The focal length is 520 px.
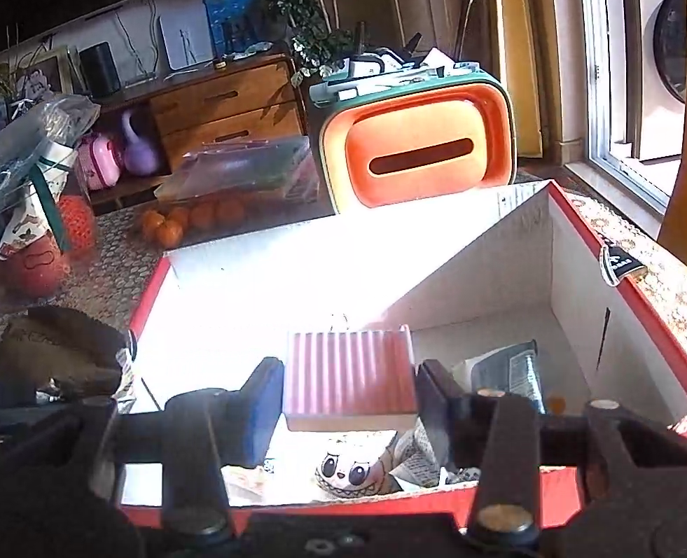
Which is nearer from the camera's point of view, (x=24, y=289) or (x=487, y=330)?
(x=487, y=330)

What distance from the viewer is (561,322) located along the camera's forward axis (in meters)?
0.360

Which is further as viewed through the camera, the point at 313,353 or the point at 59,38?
the point at 59,38

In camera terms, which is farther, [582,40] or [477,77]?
[582,40]

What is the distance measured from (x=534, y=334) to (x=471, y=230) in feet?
0.299

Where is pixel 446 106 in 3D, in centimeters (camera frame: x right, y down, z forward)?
(9.3, -15.5, 44.8)

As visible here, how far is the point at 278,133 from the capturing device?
1765mm

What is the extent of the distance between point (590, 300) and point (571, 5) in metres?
1.417

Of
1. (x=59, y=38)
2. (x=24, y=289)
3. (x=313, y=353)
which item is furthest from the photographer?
(x=59, y=38)

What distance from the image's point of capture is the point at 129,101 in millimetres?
1668

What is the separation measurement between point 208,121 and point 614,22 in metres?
1.401

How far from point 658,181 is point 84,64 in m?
2.143

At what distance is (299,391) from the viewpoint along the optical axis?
0.123m

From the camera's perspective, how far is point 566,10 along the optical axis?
1.312m

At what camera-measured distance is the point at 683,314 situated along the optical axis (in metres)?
0.340

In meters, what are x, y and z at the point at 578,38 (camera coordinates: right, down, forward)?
(0.723, -0.728, 1.362)

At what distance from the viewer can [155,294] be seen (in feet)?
1.066

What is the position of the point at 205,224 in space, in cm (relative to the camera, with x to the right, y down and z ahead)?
(-16.6, -6.5, 61.3)

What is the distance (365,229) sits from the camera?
1.141 feet

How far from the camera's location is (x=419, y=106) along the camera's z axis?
1.464 ft

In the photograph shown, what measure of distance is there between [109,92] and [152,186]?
459 mm

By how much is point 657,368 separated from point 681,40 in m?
1.733

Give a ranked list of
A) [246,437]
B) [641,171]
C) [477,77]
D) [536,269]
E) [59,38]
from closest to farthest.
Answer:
1. [246,437]
2. [536,269]
3. [477,77]
4. [641,171]
5. [59,38]
